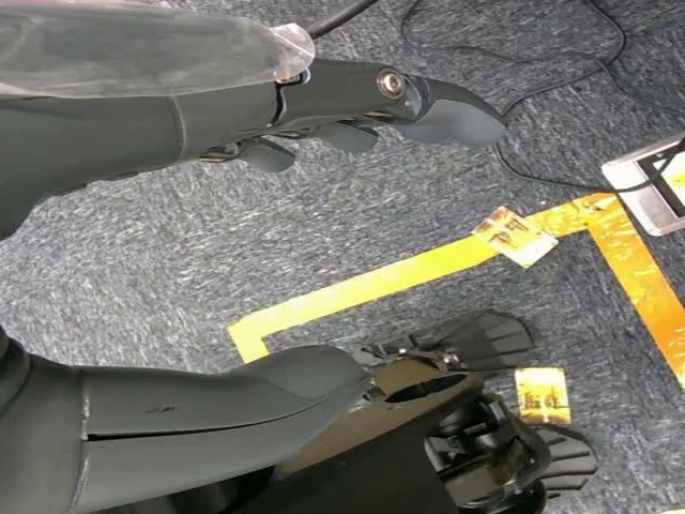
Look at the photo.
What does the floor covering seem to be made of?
Carpet fabric
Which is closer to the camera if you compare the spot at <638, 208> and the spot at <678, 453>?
The spot at <638, 208>.
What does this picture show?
Dark robotic limbs with a hand-like end and finned parts are seen above a grey speckled carpet marked with yellow tape.
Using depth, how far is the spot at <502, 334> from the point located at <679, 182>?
25.7 centimetres.
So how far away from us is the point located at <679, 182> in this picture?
48.7 centimetres.
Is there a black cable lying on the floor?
Yes, a thin black cable is lying on the floor.
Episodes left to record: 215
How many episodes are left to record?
There are 215 episodes left to record.
